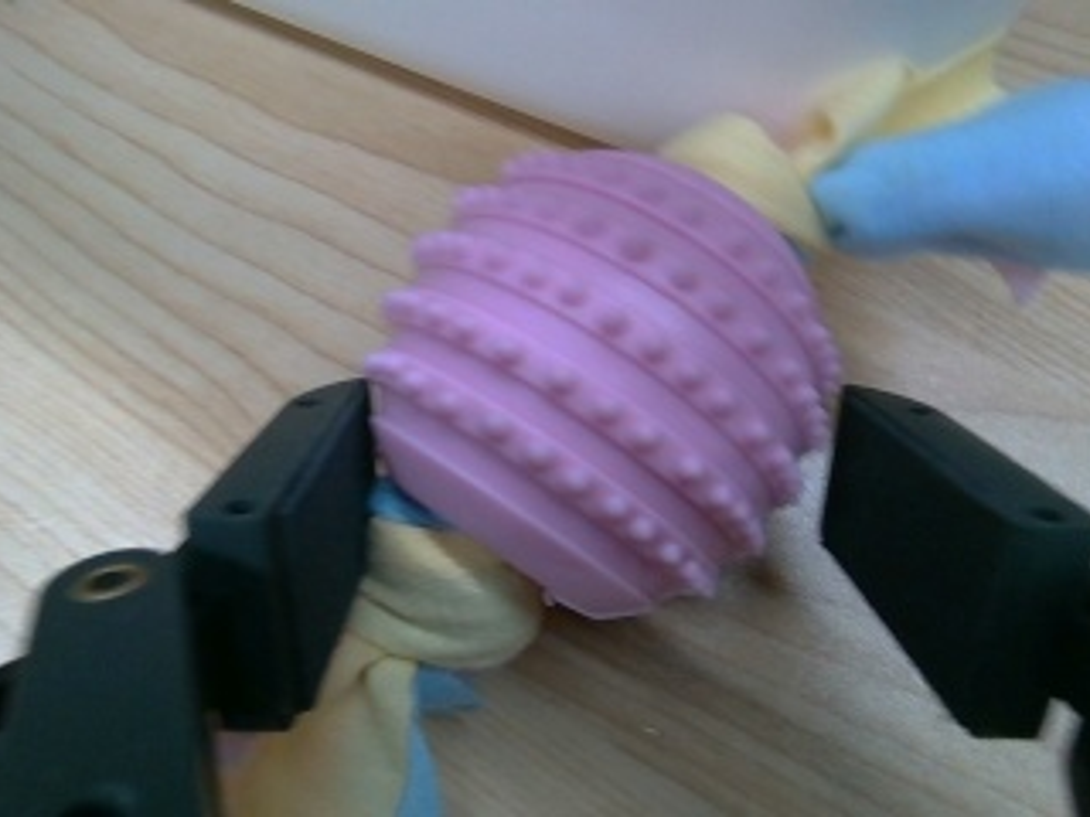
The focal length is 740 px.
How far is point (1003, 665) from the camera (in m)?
0.07
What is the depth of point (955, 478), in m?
0.07
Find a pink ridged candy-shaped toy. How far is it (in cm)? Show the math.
Location: (604, 369)
Edges: (481, 540), (734, 198)
Apparent size = √((734 - 481)² + (540 - 198)²) = 425 px
Physical size ≈ 4.6 cm
Distance = focal length · physical size / apparent size = 740 · 4.6 / 425 = 8.0 cm
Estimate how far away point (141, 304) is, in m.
0.14
